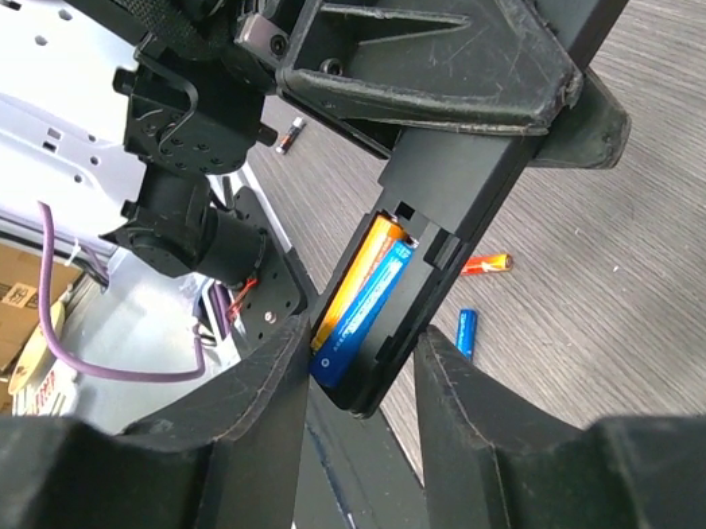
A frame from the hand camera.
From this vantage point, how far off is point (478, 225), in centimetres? 12.3 centimetres.
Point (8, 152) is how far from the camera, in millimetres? 345 millimetres.
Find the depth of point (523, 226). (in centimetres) 33.5 centimetres.
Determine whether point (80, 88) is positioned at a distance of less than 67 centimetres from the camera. Yep.
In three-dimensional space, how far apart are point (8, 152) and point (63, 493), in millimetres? 381 millimetres.
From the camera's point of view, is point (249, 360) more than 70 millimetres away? Yep.
